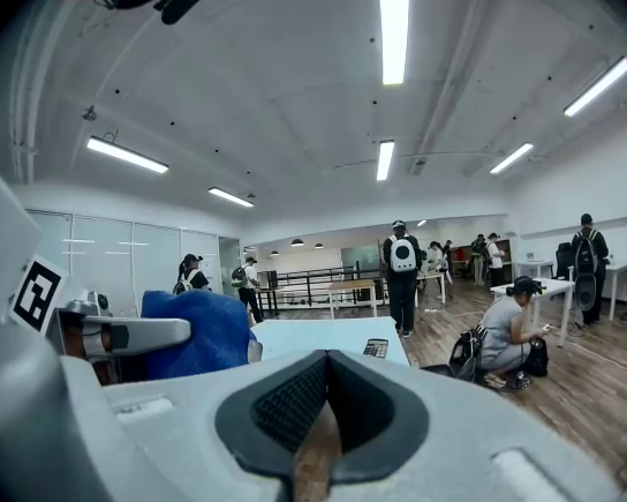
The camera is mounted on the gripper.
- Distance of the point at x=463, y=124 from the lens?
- It's roughly 208 cm from the lens.
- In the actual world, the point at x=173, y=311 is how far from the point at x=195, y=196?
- ~486 cm
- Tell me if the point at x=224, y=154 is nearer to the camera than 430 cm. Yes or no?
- yes
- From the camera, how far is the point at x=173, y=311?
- 14 cm or so.
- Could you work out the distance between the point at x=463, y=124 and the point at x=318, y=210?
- Estimated: 383 cm.
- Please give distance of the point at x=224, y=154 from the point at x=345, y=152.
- My estimate is 254 cm.
